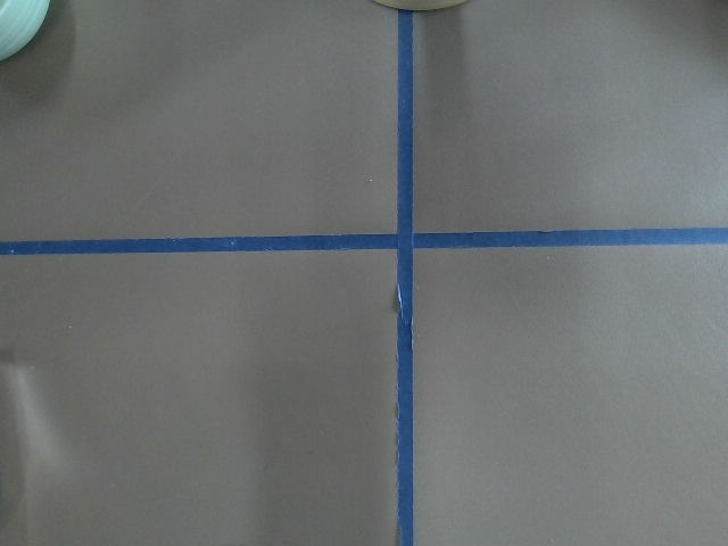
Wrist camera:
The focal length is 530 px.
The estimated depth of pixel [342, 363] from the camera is 347mm.
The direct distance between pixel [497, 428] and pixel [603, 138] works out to 197mm.
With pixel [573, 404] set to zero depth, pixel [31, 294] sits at 53mm.
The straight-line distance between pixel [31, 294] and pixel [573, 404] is 381mm.
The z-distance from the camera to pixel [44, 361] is 375mm.
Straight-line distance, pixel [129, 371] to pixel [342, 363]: 151mm.
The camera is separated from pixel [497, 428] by 331mm.
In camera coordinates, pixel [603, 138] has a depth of 336mm.
